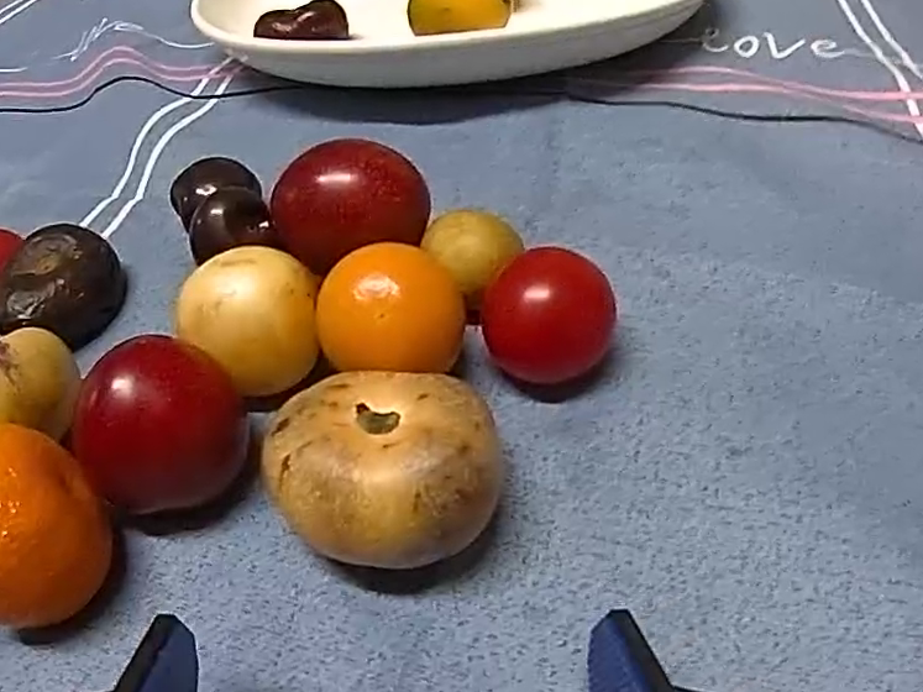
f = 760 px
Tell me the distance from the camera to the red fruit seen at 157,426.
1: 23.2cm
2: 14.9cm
2
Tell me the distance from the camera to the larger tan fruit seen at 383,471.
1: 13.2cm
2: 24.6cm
1
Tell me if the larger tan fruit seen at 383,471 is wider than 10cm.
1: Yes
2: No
2
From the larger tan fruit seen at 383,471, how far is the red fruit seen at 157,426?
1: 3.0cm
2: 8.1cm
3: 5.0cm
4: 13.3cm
3
